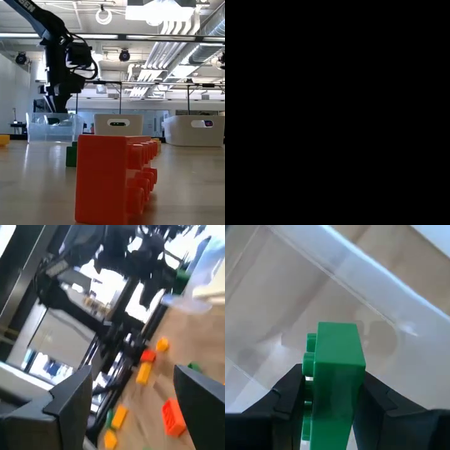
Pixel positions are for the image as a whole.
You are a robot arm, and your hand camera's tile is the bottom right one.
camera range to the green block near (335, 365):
8cm
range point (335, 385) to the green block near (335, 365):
1cm
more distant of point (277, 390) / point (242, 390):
point (242, 390)
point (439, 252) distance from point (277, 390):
16cm
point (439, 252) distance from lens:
16cm
